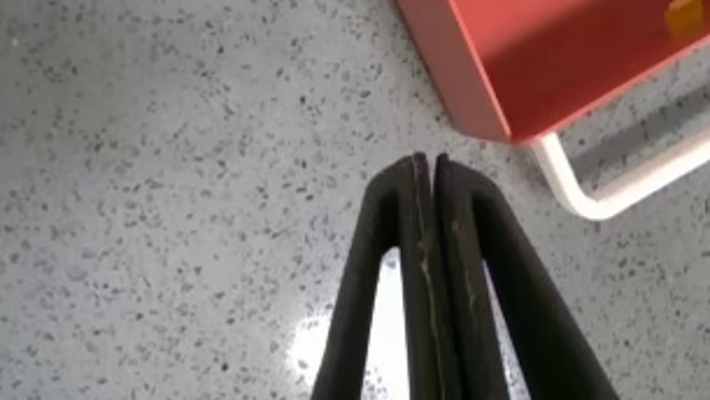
Query: Does the camera see the surface at 655,87 at a greater distance than the surface at 457,331? (yes/no)
Result: Yes.
Query: Measure the surface at 655,87 to the surface at 77,147, straight line. Roughly is fine.
Result: 10 in.
Query: From where the camera is, is the surface at 457,370 the more distant one compared to the surface at 503,177? (yes/no)
Result: No.
Query: depth from camera for the surface at 641,31
Roughly is fine.
Result: 13 in.
Query: How far apart, point to point, are the surface at 457,370 and the surface at 639,277? Roughly is fine.
Result: 11 in.
